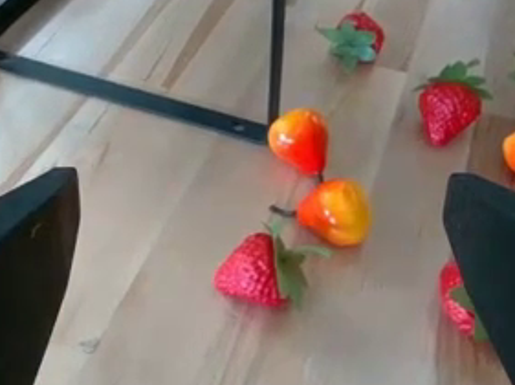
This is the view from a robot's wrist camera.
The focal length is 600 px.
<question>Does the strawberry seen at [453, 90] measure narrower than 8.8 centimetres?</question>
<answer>Yep.</answer>
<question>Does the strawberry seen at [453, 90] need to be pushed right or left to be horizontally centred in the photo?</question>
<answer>left</answer>
